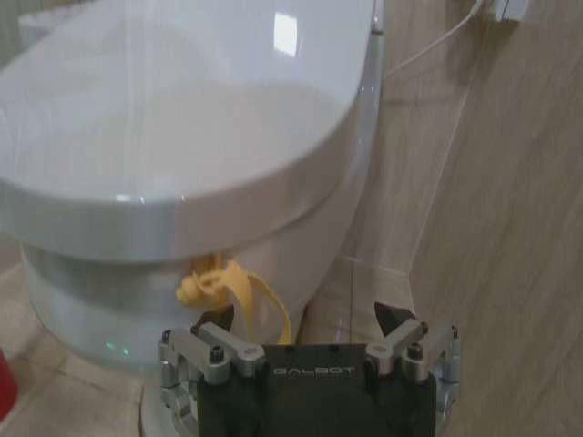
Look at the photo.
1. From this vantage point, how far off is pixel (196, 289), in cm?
20.9 centimeters.
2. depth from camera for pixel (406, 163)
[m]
0.837 meters.
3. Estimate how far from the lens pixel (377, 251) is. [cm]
93.7 centimeters.
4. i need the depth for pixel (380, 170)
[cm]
86.1 centimeters.
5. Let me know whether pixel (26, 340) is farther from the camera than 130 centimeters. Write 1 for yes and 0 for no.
0
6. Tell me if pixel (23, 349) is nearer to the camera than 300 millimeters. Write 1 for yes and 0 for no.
0
